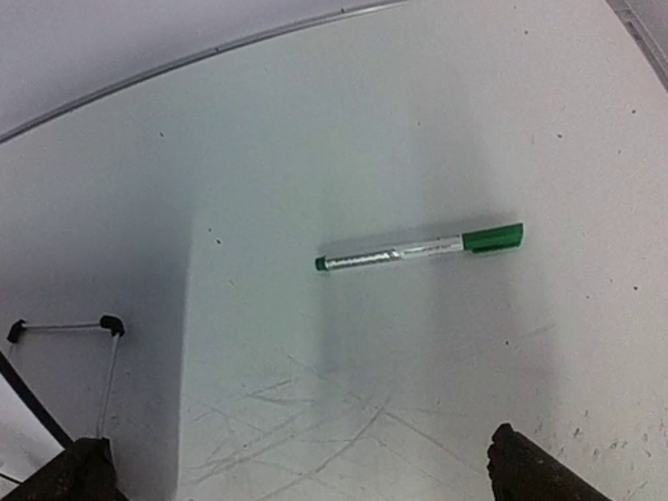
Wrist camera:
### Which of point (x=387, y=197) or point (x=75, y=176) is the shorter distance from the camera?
Point (x=387, y=197).

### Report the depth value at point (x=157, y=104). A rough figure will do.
451 mm.

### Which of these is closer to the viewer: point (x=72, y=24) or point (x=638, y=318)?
Point (x=638, y=318).

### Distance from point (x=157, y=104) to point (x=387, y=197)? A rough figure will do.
286 mm.

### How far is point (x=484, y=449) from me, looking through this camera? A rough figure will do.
240 mm.

